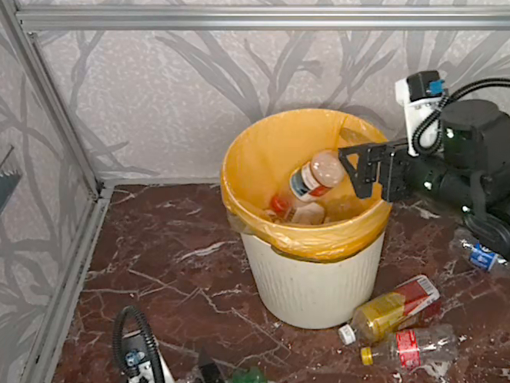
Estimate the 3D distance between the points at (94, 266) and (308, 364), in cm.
47.3
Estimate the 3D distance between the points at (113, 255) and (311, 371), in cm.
46.7
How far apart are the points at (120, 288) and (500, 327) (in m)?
0.70
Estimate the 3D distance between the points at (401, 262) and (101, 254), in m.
0.59
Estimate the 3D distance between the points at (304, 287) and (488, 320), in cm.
35.6
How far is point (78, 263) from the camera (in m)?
1.13
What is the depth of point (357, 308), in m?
0.98
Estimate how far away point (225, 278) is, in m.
1.07
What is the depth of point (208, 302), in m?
1.04
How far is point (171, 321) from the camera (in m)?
1.02
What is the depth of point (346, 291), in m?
0.93
